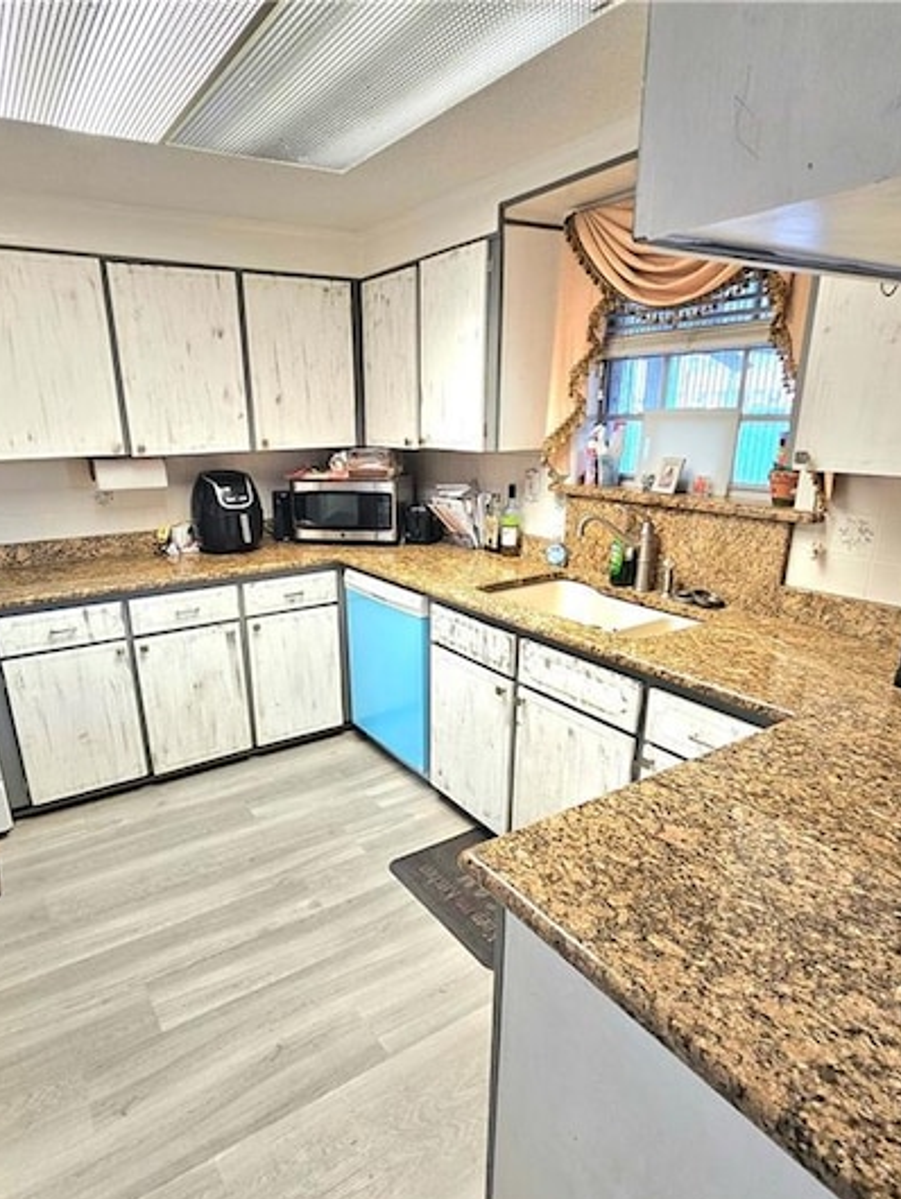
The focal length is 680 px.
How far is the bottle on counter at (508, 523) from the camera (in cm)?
310.2
